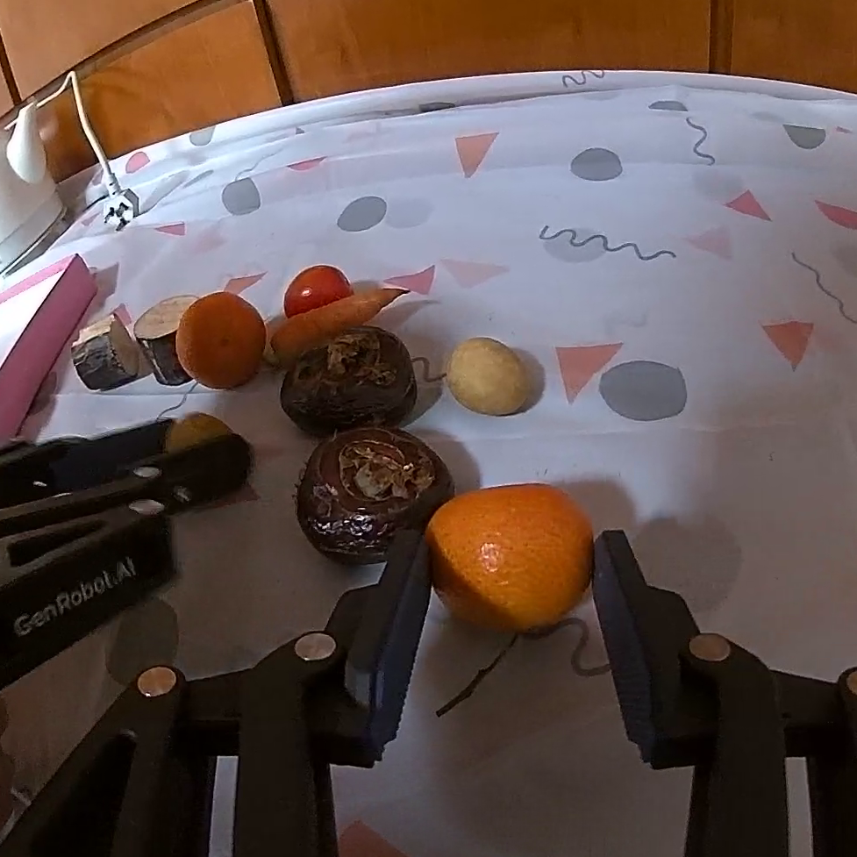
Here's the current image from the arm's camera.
What's the actual width across the pale round fruit near column 485, row 375? Reply in plain English.
Around 1.1 in across.
What's the depth of the pale round fruit near column 485, row 375 in this frame? Reply in plain English.
About 6.7 in from the camera.
I'd like the distance from the camera to the tomato near column 314, row 289. Reply in plain English.
8.3 in, roughly.
